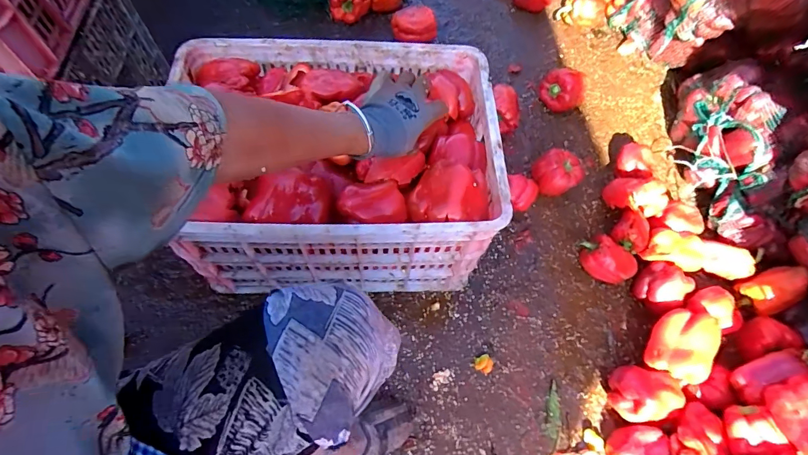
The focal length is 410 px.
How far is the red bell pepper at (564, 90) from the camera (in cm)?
101.5
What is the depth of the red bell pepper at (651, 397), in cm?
71.1
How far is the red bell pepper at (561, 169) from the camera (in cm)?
90.2
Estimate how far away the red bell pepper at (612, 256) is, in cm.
82.5
